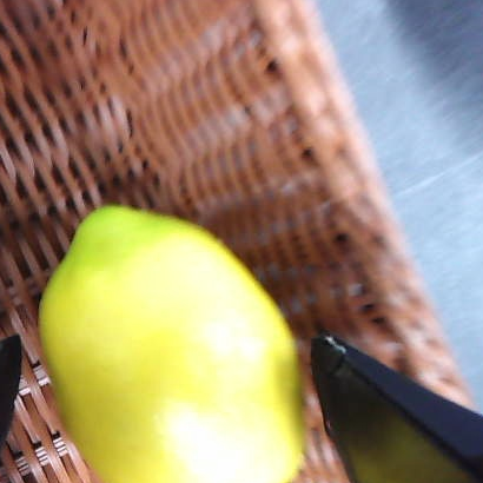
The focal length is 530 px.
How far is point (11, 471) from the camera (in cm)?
14.8
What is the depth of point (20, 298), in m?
0.149
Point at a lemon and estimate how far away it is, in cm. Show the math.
Location: (172, 361)
Endpoints: (51, 375), (296, 356)
Span in pixels = sqrt((296 - 51)^2 + (375 - 356)^2) = 246 px
Physical span ≈ 5.5 cm
Depth = focal length * physical span / span in pixels = 530 * 5.5 / 246 = 11.8 cm
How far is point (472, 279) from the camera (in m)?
0.215
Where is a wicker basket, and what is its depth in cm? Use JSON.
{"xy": [17, 94], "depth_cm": 15.2}
